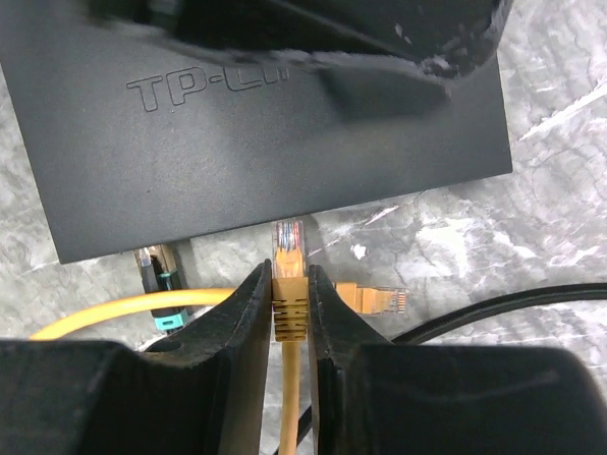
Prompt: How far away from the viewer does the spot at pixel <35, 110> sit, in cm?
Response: Approximately 13 cm.

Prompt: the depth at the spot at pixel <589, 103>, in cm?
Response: Approximately 15 cm.

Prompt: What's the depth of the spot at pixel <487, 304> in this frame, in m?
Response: Approximately 0.16 m.

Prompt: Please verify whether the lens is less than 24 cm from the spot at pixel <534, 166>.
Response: Yep.

